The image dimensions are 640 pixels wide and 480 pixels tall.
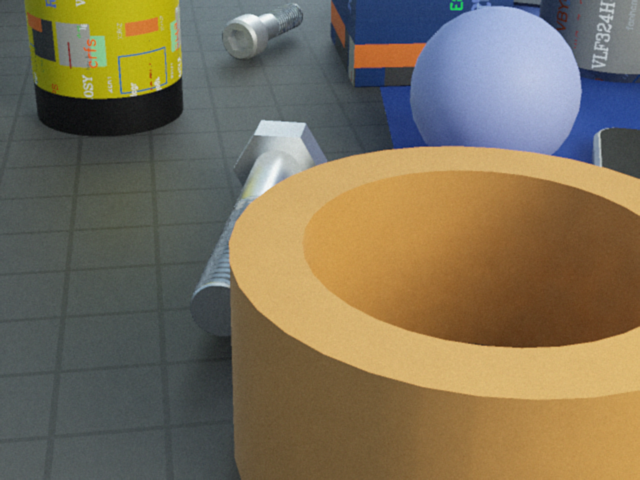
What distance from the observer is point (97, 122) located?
15.23 inches

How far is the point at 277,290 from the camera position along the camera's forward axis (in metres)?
0.196

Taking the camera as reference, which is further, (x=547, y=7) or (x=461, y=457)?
(x=547, y=7)

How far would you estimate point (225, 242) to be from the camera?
0.275m

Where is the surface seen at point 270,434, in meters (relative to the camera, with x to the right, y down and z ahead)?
(-0.009, 0.037, 0.198)

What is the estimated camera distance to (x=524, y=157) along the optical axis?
0.835 feet

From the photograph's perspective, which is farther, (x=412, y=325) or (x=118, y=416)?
(x=412, y=325)

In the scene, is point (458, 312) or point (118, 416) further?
point (458, 312)

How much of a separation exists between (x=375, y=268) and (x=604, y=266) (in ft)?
0.175

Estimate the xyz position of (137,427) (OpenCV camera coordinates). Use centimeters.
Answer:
(-4.1, 4.2, 23.6)

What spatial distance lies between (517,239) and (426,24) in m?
0.201

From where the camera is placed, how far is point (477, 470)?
0.174 m

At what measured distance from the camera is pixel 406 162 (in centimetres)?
25.1

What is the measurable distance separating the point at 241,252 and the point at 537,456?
0.234 feet

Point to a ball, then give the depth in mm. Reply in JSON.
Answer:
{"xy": [496, 83], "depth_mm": 326}

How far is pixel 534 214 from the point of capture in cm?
24.8

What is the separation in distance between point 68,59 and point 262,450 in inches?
8.61

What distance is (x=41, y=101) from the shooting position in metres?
0.395
